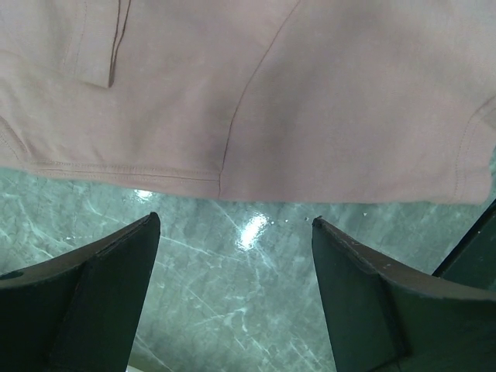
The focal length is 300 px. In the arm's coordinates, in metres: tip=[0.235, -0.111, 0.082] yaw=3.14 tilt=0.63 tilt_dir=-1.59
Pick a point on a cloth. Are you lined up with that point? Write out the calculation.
Cloth: pixel (329, 101)
Spot straight below the gripper: (238, 186)
Gap right in the image: about 0.063 m
Gap up in the image: about 0.061 m
Image right, in the arm's axes = (cos(yaw), sin(yaw)) = (cos(3.14), sin(3.14)) = (-1.000, 0.002)
Image up, in the arm's axes = (-sin(yaw), cos(yaw)) = (-0.002, -1.000)
Move = gap right * image right + gap up * image up = 0.063 * (-1.000, 0.002) + 0.061 * (-0.002, -1.000) = (-0.063, -0.061) m
Target = tip + move = (0.235, -0.111) + (-0.063, -0.061) = (0.172, -0.172) m
Length of the move = sqrt((-0.063)^2 + (-0.061)^2) = 0.088 m
Lined up (within 0.02 m)? 0.088 >= 0.02, so no
